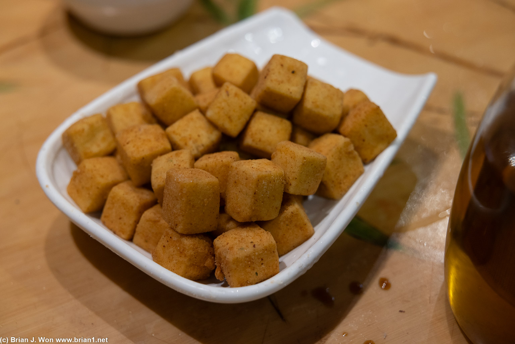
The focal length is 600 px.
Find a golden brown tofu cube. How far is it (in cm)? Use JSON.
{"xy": [245, 255], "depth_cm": 18.2}
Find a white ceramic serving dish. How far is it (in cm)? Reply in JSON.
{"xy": [317, 209], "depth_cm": 21.7}
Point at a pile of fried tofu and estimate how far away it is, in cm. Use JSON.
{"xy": [222, 164], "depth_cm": 20.3}
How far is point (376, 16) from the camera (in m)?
0.320
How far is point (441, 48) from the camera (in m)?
0.300
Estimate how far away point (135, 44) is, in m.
0.303
